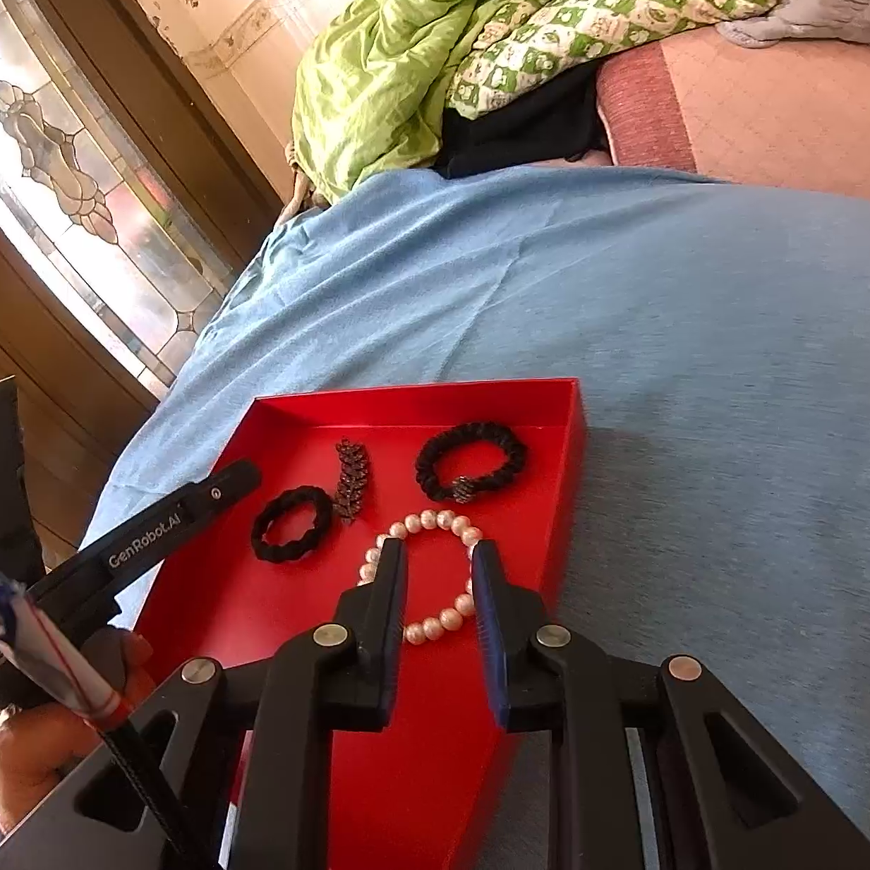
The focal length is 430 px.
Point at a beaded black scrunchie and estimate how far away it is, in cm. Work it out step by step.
Location: (499, 435)
Edges: (417, 483), (519, 440)
Apparent size = sqrt((519 - 417)^2 + (483 - 440)^2) = 111 px
Actual size ≈ 5.8 cm
Distance from the camera = focal length * actual size / apparent size = 430 * 5.8 / 111 = 22.5 cm
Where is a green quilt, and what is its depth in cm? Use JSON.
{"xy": [374, 91], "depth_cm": 43.4}
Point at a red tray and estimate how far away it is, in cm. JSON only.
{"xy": [413, 794], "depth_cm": 13.6}
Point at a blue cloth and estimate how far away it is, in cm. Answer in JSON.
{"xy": [789, 368], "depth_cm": 18.0}
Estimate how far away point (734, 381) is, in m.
0.20
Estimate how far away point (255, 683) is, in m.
0.07
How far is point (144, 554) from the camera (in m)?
0.12
